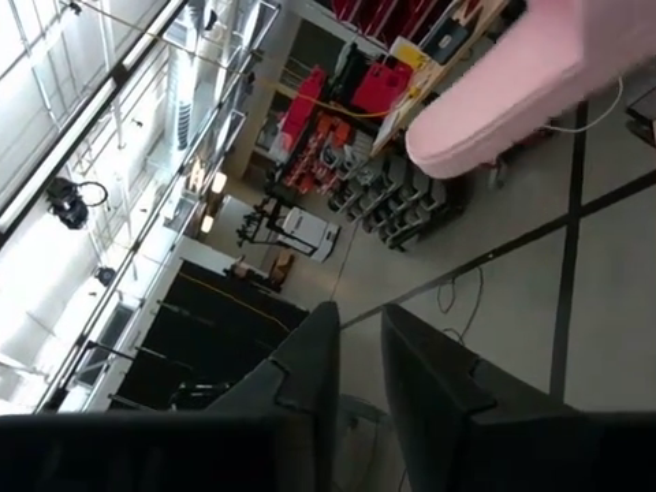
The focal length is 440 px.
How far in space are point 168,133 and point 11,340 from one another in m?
2.719

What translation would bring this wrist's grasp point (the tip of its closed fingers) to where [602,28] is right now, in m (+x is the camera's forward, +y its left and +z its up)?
(0.130, -0.139, 0.138)

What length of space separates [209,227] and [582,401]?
4579 mm

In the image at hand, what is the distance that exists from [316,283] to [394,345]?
18.678 ft

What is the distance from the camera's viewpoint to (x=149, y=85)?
4.710 meters

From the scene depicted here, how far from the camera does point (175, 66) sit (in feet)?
15.862

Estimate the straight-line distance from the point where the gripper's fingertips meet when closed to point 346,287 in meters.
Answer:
5.047

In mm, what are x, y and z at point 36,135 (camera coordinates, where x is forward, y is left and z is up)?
(3500, 2342, 881)

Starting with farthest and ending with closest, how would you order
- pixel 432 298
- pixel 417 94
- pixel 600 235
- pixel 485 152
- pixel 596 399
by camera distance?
pixel 432 298 → pixel 417 94 → pixel 600 235 → pixel 596 399 → pixel 485 152

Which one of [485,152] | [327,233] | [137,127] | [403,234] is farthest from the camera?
[327,233]

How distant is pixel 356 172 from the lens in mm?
3246

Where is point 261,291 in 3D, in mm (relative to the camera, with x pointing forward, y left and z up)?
(5103, 769, -530)

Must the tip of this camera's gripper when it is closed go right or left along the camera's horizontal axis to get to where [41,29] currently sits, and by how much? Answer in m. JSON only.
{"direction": "left", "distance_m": 2.062}

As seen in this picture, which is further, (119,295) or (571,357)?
(119,295)

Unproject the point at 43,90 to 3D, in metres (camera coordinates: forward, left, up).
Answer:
(3.368, 2.200, 1.196)

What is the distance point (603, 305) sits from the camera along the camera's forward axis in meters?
1.686

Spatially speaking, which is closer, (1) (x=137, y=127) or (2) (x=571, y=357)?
(2) (x=571, y=357)

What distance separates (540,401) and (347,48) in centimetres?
358.7

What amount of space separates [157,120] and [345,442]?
402.9 centimetres

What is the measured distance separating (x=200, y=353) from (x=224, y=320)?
0.431 metres

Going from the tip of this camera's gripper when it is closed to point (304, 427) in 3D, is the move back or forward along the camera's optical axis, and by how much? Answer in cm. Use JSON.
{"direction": "back", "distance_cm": 5.8}

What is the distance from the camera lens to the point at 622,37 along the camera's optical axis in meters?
0.242

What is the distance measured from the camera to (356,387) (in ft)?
11.349

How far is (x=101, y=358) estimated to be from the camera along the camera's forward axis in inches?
181.48

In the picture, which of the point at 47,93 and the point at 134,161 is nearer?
the point at 47,93

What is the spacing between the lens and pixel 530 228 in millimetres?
2358

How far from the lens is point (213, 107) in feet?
16.925
